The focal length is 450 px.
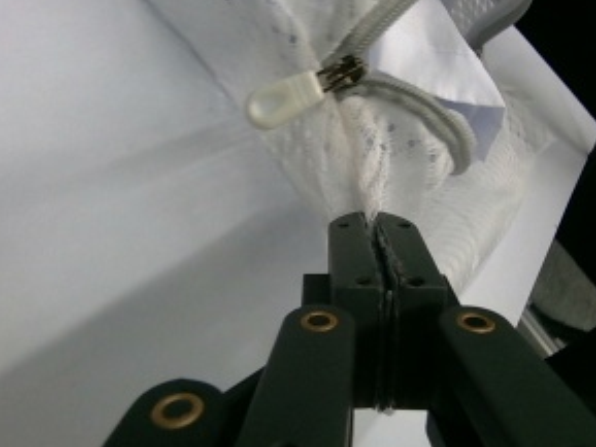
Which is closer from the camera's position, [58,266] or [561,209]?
[58,266]

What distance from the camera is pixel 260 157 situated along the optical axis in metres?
0.173

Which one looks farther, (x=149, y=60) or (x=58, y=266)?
(x=149, y=60)

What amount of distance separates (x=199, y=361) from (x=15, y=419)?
0.140 ft

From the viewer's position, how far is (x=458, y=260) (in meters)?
0.200

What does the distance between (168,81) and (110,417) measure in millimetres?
114

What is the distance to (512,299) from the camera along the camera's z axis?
0.214 m

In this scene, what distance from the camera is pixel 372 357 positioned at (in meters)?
0.078

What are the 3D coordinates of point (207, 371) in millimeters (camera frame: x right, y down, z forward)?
(-25, 41, 127)

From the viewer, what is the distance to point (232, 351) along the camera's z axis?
13.3 cm

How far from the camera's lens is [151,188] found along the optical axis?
5.68 inches

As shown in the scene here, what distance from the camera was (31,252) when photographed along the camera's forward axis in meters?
0.119

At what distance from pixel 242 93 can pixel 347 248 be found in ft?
0.349

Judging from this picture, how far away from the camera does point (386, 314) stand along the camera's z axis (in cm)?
8.0

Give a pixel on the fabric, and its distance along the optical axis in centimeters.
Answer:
(368, 192), 12.1 centimeters

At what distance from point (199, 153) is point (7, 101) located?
56 millimetres

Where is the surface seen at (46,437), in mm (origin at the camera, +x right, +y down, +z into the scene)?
(-56, 48, 103)

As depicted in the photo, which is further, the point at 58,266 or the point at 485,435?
the point at 58,266
